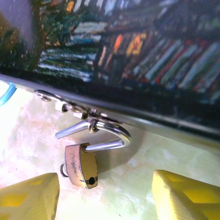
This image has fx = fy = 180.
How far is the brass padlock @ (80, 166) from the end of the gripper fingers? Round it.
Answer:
0.03 meters
